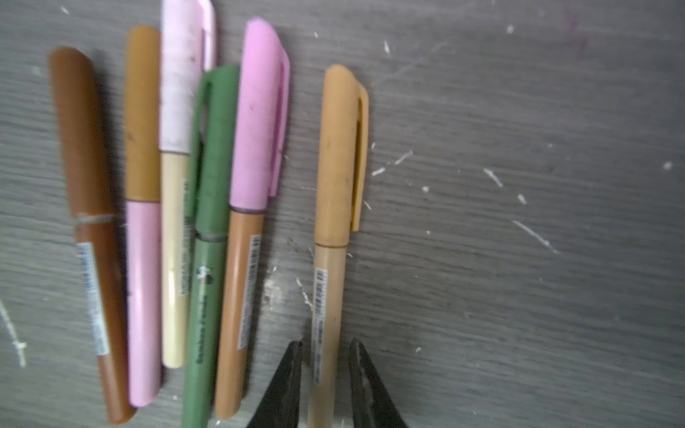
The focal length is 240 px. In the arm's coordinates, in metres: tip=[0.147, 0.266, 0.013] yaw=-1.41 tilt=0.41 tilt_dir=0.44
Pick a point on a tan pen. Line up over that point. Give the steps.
Tan pen: at (343, 144)
Going straight down, the gripper lands at: (326, 352)
Gap right in the picture ≈ 0.007 m
Gap up in the picture ≈ 0.074 m
Picture right, in the arm's axes = (cos(yaw), sin(yaw)) = (cos(-1.41), sin(-1.41)) = (0.160, -0.987)
Picture up, in the arm's axes = (-sin(yaw), cos(yaw)) = (0.987, 0.160)
Move = gap right · picture right + gap up · picture up = 0.007 · (0.160, -0.987) + 0.074 · (0.987, 0.160) = (0.074, 0.005) m
Goal = tip + move = (0.147, 0.266) + (0.074, 0.005) = (0.221, 0.271) m
Distance to move = √(0.074² + 0.005²) = 0.074 m
Already lined up (within 0.02 m)? 0.074 ≥ 0.02, so no
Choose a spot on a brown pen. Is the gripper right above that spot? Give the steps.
Brown pen: at (77, 106)
Going straight down, the gripper lands at: (326, 352)
Gap right in the picture ≈ -0.092 m
Gap up in the picture ≈ 0.090 m
Picture right, in the arm's axes = (cos(yaw), sin(yaw)) = (cos(-1.41), sin(-1.41)) = (0.160, -0.987)
Picture up, in the arm's axes = (-sin(yaw), cos(yaw)) = (0.987, 0.160)
Move = gap right · picture right + gap up · picture up = -0.092 · (0.160, -0.987) + 0.090 · (0.987, 0.160) = (0.074, 0.105) m
Goal = tip + move = (0.147, 0.266) + (0.074, 0.105) = (0.221, 0.371) m
Distance to move = √(0.074² + 0.105²) = 0.128 m
Lined up (within 0.02 m)? 0.128 ≥ 0.02, so no
